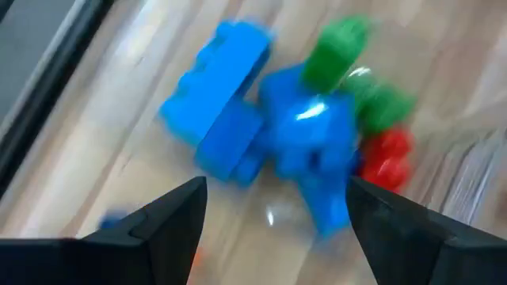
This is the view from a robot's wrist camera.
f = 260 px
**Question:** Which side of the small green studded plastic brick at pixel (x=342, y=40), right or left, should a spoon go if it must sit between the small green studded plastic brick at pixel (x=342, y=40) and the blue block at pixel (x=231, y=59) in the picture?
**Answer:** Left.

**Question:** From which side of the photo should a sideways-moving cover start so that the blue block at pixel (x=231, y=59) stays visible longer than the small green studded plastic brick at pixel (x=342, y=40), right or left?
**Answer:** Right.

